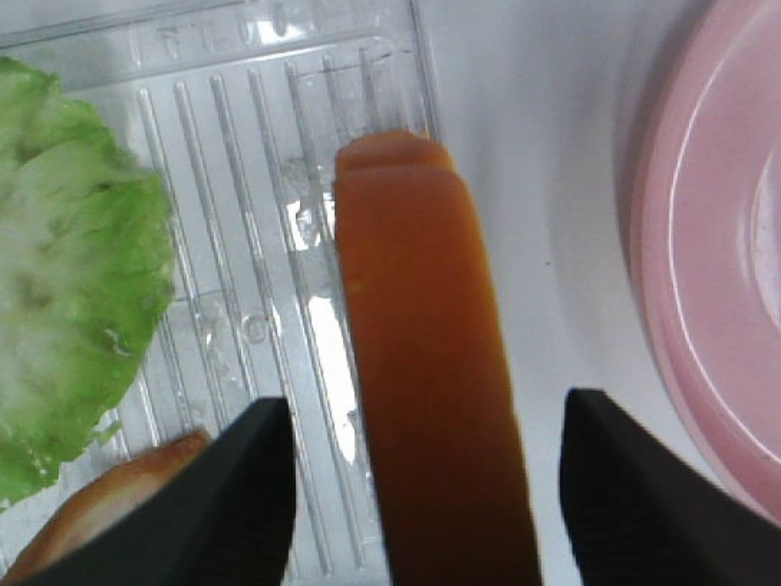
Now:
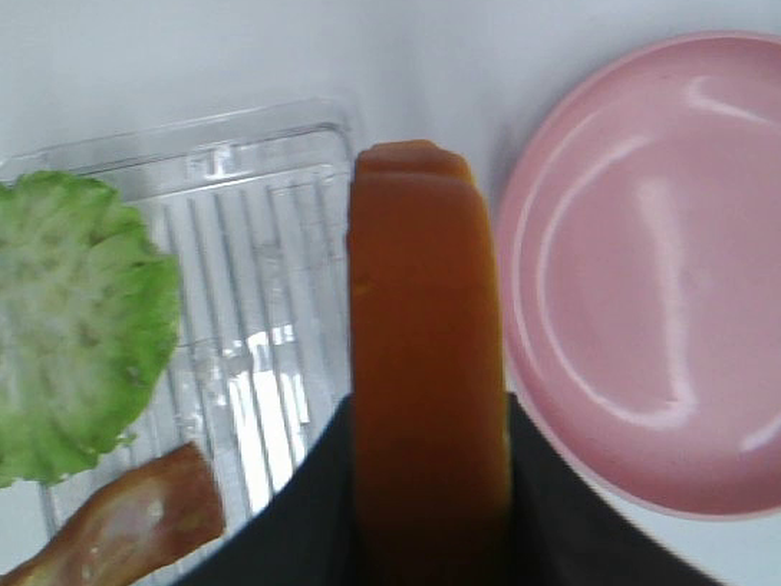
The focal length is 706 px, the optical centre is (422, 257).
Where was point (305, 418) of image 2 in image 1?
[352, 406]
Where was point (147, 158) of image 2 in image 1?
[110, 19]
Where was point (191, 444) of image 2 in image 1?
[199, 433]
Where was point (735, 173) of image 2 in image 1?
out of view
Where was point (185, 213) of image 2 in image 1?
[172, 108]
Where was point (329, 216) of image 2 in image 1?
[382, 113]
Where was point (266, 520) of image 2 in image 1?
on the gripper
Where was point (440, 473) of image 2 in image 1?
moved
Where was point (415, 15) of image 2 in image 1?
out of view
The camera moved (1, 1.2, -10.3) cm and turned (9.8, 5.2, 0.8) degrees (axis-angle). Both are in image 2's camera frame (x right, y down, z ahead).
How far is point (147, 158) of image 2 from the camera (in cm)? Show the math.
Match in image 1: (110, 19)
Lens distortion: small
Corrected for the turn = (110, 19) rotated by (-9.8, -5.2, -0.8) degrees = (43, 145)
Disparity in x = 43 - 147 = -104 px
Pixels from centre = 43 - 422 = -379 px
Depth = (focal length * move right - pixels from centre * move ahead) / disparity = (706 * 1 - (-379) * (-10.3)) / (-104) = (706 - 3903.7) / (-104) = -3197.7 / (-104) = 30.7 cm
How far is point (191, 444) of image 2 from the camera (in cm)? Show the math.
Match in image 1: (199, 433)
Lens distortion: small
Corrected for the turn = (199, 433) rotated by (-9.8, -5.2, -0.8) degrees = (113, 581)
Disparity in y = 581 - 444 = 137 px
Pixels from centre = 581 - 257 = 324 px
Depth = (focal length * move down - pixels from centre * move ahead) / disparity = (706 * 1.2 - 324 * (-10.3)) / 137 = (847.2 - (-3337.2)) / 137 = 4184.4 / 137 = 30.5 cm
